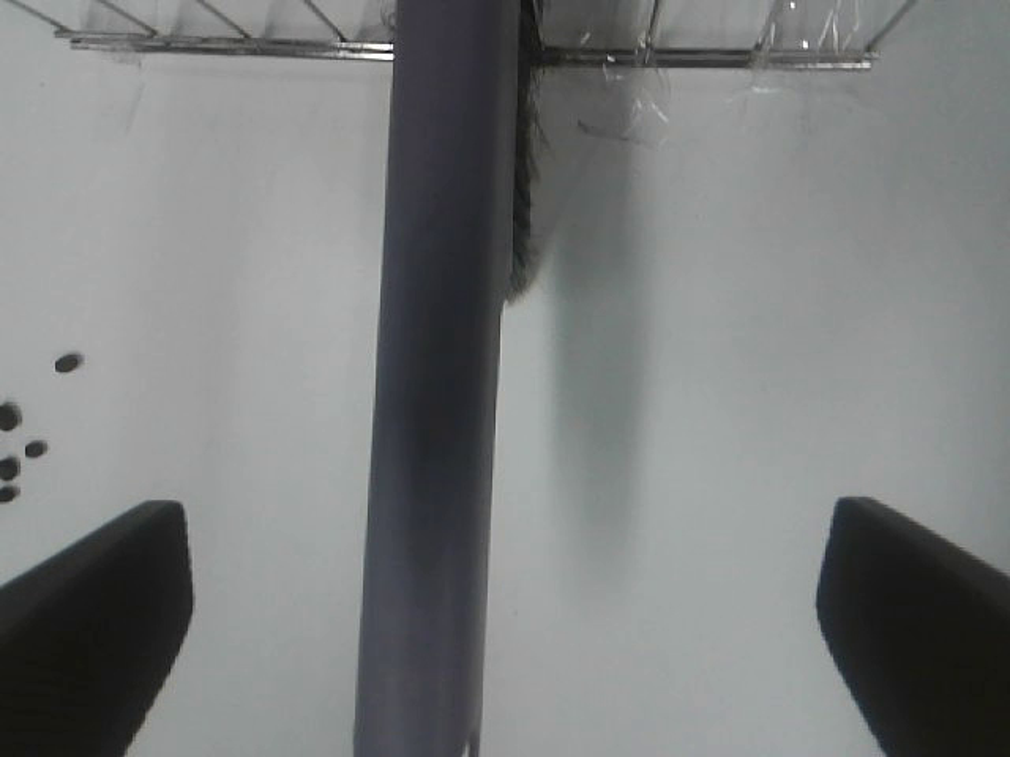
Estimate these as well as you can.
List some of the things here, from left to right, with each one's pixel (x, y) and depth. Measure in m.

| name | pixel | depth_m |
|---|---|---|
| dark grey tube | [447, 253] | 0.179 |
| black bristle brush | [526, 264] | 0.298 |
| metal wire rack | [770, 49] | 0.276 |

